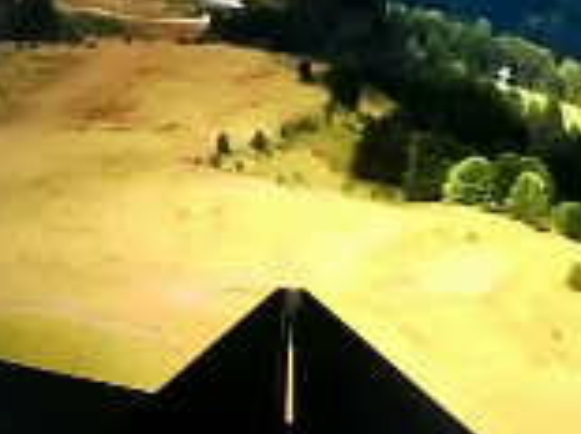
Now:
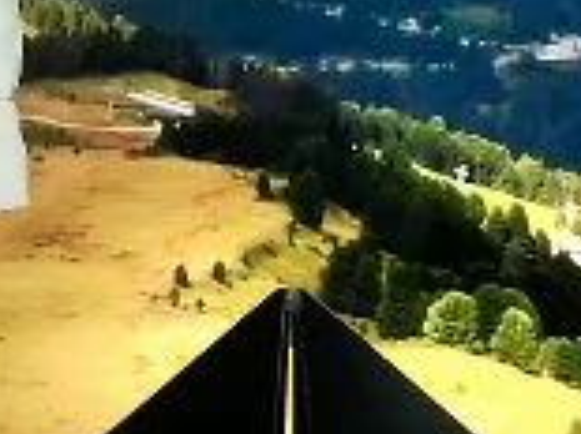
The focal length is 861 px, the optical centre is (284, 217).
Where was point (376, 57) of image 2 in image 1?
out of view
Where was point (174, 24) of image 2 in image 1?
out of view
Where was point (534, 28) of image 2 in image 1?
out of view
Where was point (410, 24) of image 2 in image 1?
out of view
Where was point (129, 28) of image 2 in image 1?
out of view
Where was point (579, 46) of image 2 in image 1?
out of view
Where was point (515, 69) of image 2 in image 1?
out of view
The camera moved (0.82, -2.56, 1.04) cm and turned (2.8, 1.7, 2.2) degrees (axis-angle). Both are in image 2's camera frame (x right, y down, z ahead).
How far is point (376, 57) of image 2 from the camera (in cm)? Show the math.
Match in image 1: out of view, so can't triangulate
Estimated depth ≈ 39.9 cm
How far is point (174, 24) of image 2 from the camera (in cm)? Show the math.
Match in image 1: out of view, so can't triangulate
Estimated depth ≈ 42.0 cm
